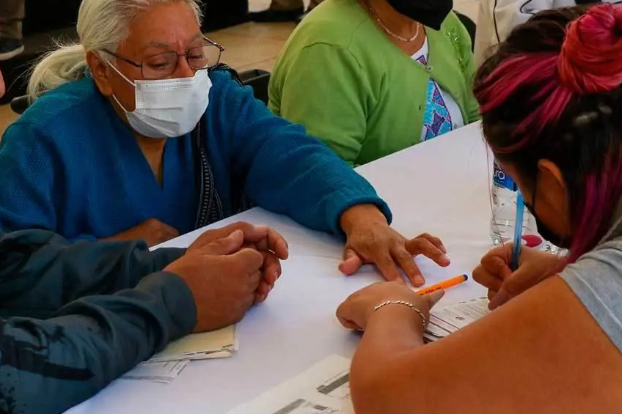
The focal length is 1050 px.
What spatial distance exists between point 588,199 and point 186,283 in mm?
563

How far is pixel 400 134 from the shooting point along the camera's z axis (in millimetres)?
2485

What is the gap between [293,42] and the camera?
247cm

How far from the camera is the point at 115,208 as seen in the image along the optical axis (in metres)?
1.99

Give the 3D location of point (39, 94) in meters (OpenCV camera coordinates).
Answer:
(-0.56, -0.23, 2.13)

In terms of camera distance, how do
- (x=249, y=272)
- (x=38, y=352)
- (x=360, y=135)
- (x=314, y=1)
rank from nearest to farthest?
(x=38, y=352) → (x=249, y=272) → (x=360, y=135) → (x=314, y=1)

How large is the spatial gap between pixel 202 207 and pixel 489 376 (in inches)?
43.7

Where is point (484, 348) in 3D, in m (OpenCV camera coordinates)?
(0.18, 0.15, 1.07)

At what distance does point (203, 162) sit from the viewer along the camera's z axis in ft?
6.87

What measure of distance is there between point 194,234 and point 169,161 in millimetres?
256

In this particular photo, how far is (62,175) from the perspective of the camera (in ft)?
6.31

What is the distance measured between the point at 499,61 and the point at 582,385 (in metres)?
0.39

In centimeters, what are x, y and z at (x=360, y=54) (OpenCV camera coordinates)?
(11, -35, 240)

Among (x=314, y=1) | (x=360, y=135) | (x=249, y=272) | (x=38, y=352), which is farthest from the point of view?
(x=314, y=1)

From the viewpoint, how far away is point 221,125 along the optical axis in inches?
83.2

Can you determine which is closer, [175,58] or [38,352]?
[38,352]

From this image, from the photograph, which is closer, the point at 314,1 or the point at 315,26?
the point at 315,26

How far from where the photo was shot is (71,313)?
1.37 metres

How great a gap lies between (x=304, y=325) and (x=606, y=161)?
52 centimetres

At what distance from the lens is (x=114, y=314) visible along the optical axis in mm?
1338

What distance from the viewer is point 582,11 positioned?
48.6 inches

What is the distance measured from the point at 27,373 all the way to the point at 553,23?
0.74 meters

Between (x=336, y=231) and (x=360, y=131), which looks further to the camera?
(x=360, y=131)
